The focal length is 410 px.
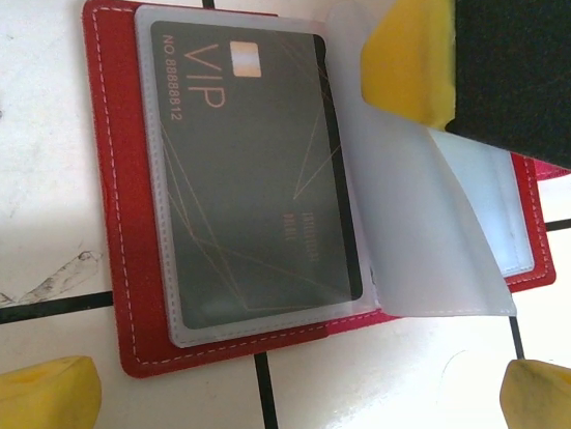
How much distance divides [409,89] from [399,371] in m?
0.091

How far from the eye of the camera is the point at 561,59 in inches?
2.61

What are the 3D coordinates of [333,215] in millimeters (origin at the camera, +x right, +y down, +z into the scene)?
(15, 0, 126)

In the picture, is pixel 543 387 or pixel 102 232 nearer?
pixel 543 387

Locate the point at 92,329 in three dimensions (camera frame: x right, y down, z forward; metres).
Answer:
(-0.050, 0.030, 0.107)

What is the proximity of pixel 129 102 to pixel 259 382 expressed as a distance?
0.287ft

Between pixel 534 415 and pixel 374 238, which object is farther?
pixel 374 238

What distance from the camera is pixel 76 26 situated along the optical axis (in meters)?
0.119

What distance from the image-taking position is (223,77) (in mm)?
121

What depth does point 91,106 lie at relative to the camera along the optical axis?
0.383ft

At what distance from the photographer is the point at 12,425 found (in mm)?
67

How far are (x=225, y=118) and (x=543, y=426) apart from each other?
0.105m

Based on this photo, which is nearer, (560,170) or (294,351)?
(294,351)

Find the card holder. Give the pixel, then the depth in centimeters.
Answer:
(119, 268), 10.8 centimeters

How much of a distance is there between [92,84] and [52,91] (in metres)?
0.012

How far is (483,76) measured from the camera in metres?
0.074

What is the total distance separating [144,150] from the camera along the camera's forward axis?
0.373ft

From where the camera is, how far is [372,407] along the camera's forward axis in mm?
127
